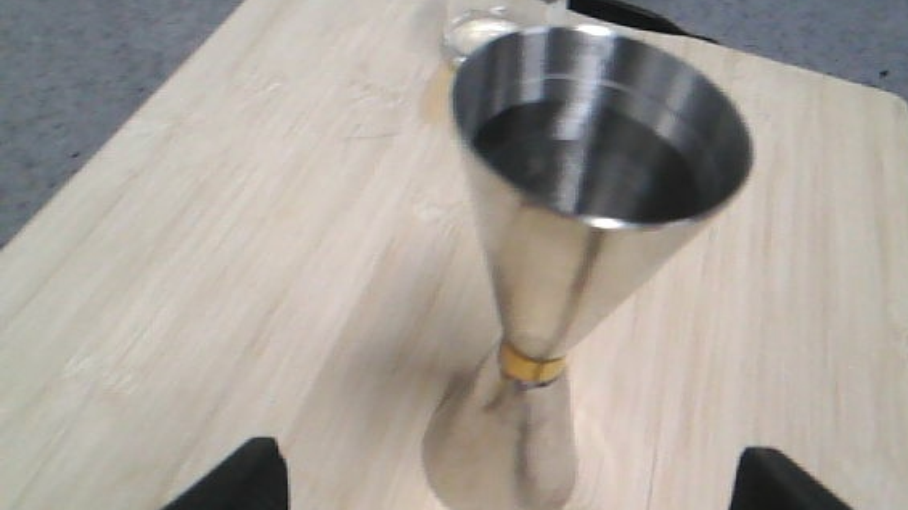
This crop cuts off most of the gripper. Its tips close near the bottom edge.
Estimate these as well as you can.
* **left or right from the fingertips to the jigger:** right
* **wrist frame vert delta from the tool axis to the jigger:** up by 4.1 cm
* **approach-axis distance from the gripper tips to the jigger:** 5.0 cm
